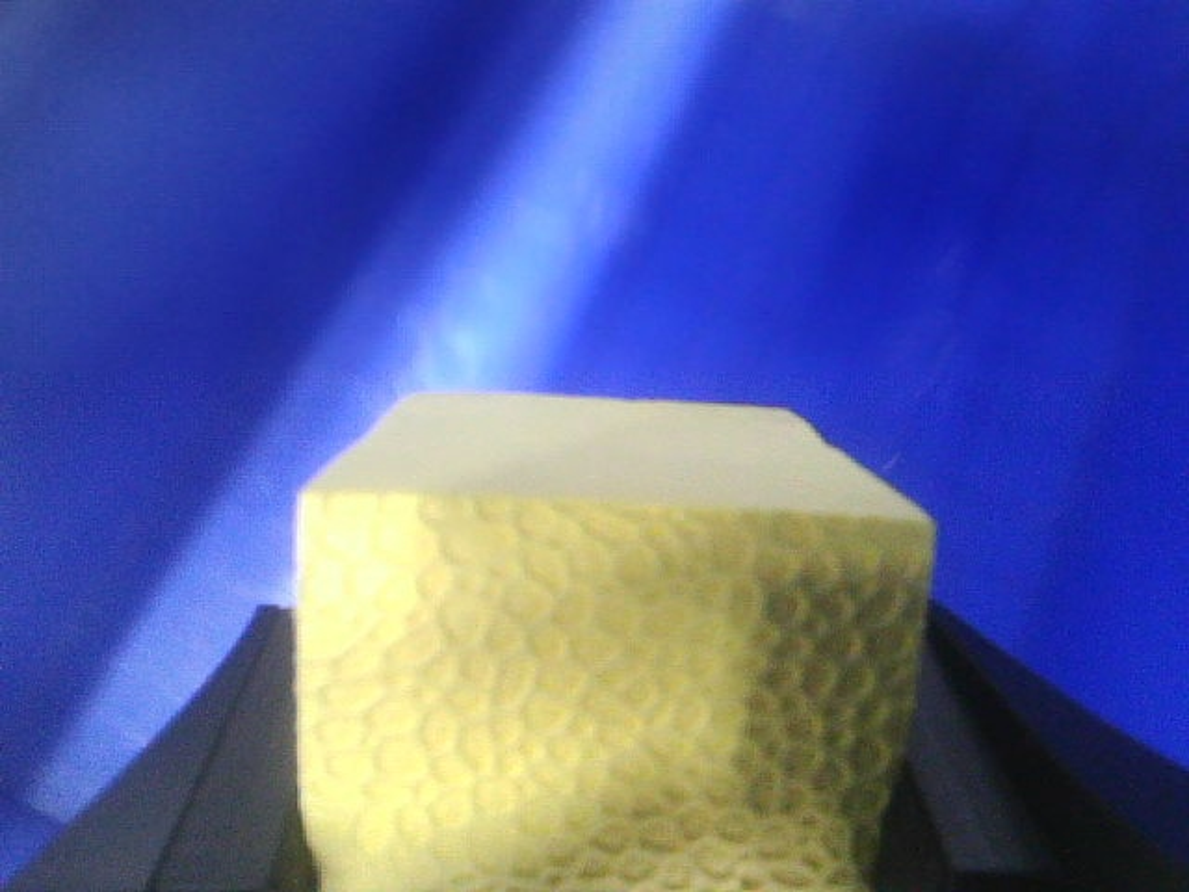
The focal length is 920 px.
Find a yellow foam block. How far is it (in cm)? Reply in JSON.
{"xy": [608, 632], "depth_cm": 7.9}
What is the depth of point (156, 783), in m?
0.077
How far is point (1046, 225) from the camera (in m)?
0.342
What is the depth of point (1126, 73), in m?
0.339
